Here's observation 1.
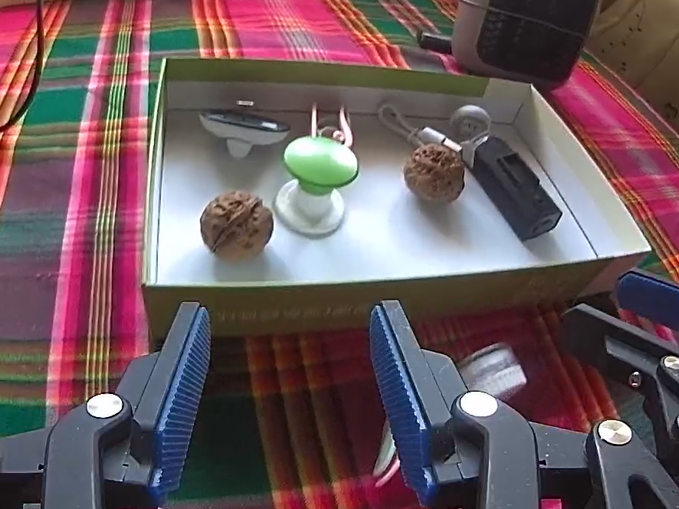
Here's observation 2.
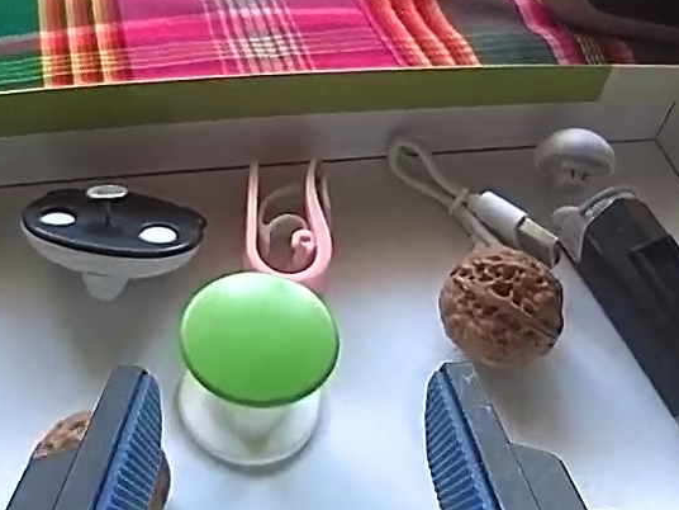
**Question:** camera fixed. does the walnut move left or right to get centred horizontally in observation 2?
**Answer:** left

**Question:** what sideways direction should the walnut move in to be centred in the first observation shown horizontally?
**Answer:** right

